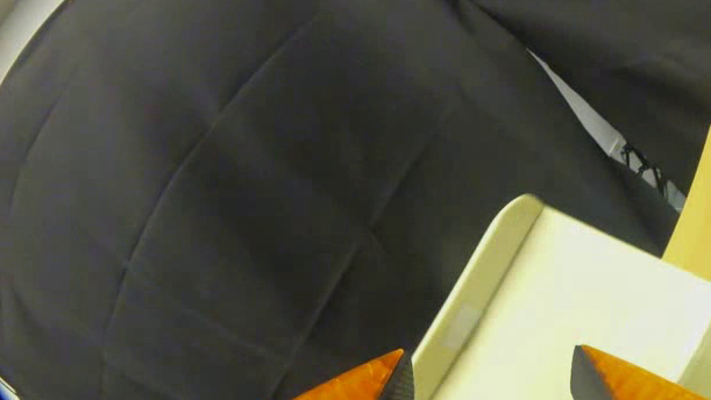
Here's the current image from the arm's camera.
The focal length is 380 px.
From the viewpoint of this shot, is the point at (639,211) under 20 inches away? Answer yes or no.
no
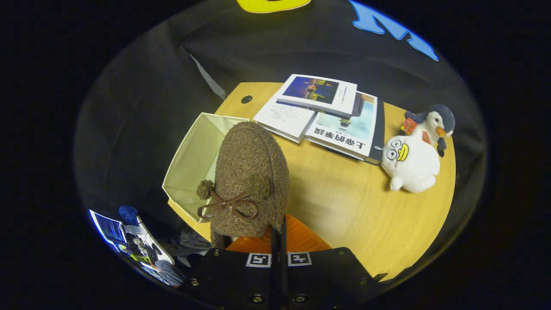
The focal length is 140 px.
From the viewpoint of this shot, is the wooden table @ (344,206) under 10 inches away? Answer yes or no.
no
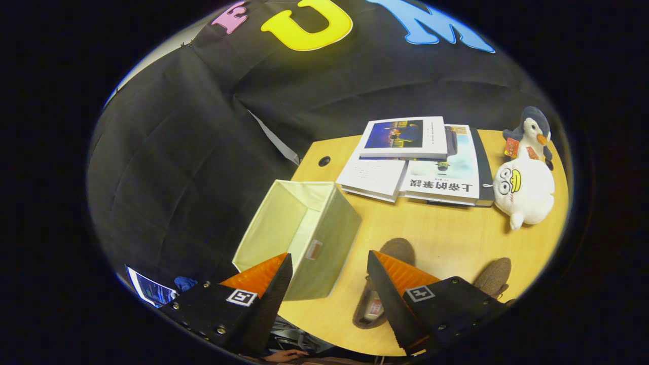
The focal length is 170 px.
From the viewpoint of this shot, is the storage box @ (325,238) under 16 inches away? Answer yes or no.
yes
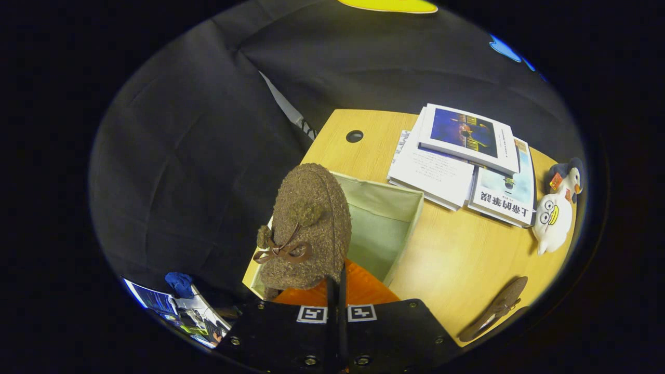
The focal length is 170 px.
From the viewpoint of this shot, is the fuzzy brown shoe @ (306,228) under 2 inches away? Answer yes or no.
no
